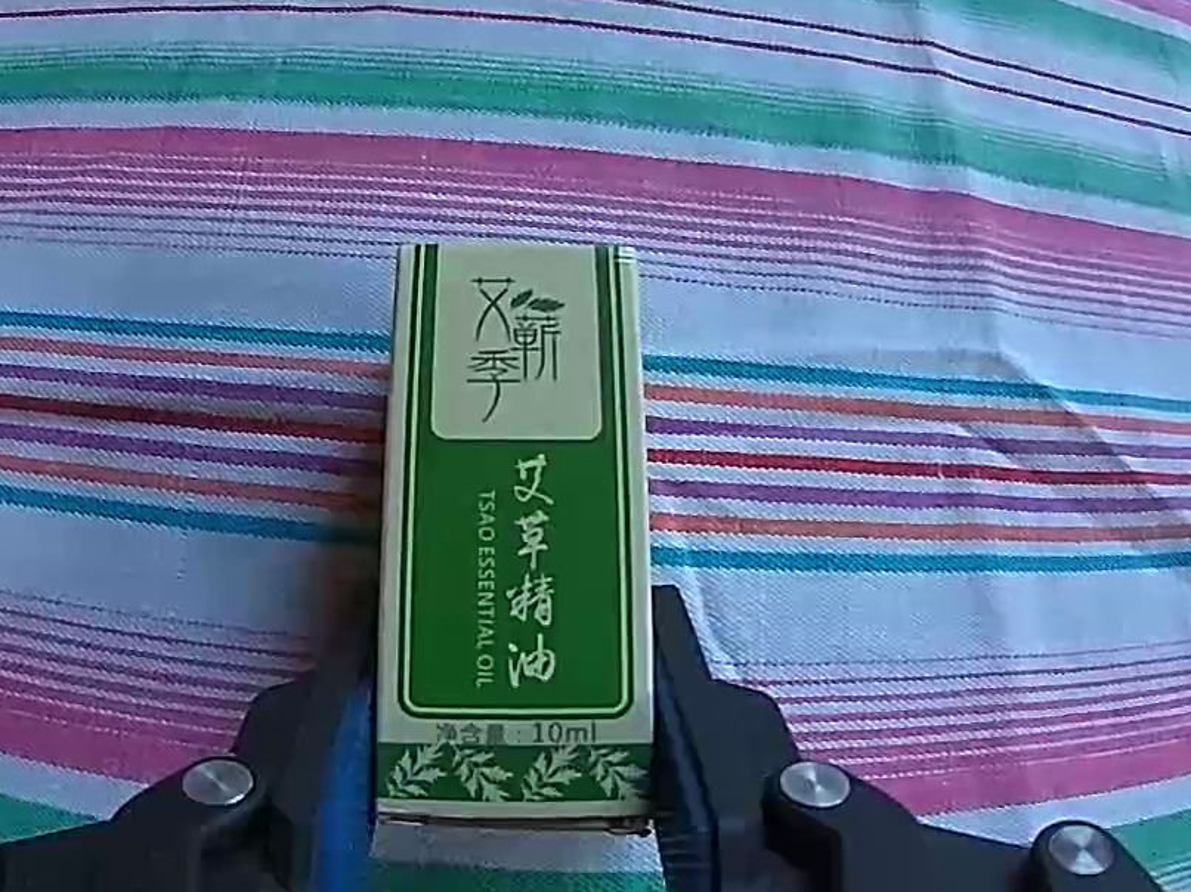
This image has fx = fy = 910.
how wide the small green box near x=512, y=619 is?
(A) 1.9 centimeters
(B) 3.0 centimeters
B
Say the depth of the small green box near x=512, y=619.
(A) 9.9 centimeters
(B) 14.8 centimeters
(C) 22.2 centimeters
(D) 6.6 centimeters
A
